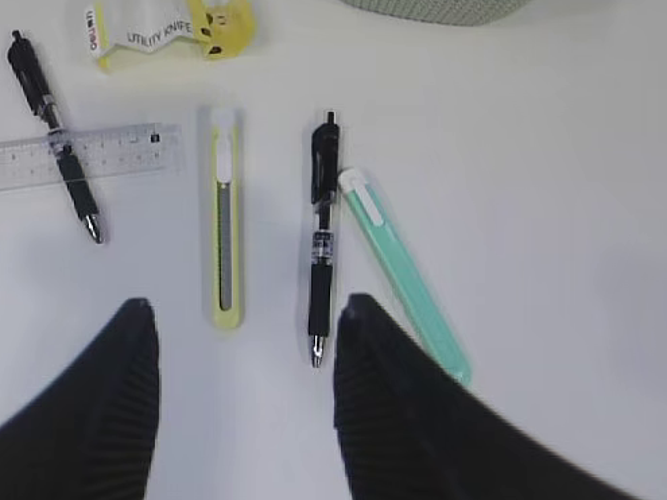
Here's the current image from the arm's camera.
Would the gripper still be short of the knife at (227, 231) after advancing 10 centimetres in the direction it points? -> Yes
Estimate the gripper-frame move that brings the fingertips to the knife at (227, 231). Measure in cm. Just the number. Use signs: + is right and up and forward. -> (-0.5, -10.5, 22.0)
